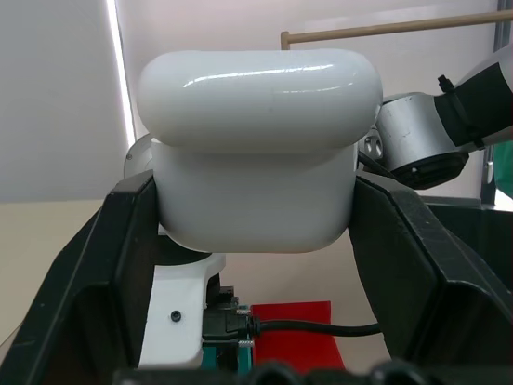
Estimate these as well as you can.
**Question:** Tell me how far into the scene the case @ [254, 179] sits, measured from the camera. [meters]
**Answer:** ~0.088 meters

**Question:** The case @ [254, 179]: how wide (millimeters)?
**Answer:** ~48 millimeters

